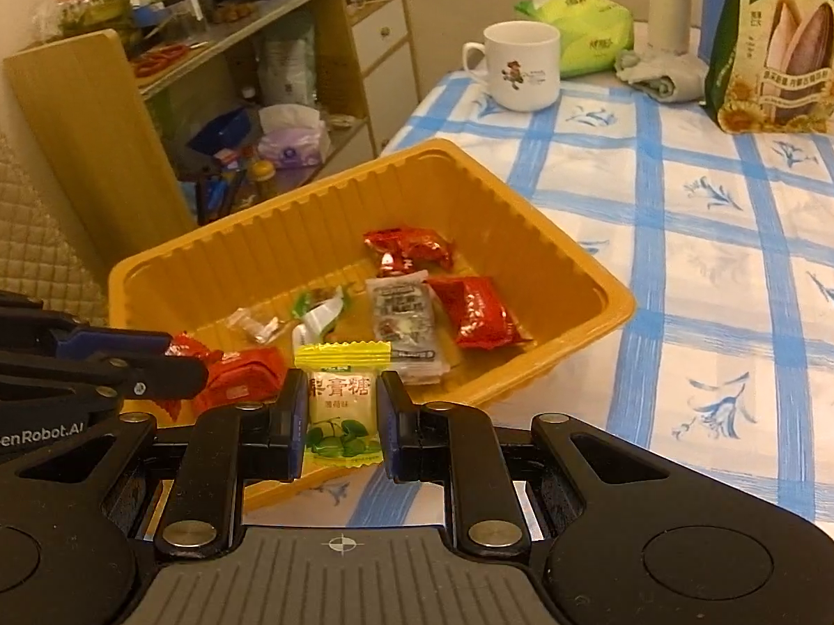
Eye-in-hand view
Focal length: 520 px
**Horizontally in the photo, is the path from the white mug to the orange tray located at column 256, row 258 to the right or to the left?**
left

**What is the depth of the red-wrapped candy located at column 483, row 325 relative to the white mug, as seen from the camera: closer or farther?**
closer

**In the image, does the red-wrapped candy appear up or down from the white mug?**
down

